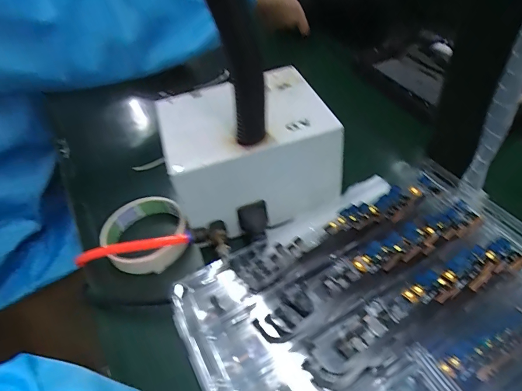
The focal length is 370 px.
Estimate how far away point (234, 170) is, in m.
0.322
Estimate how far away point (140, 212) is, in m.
0.372
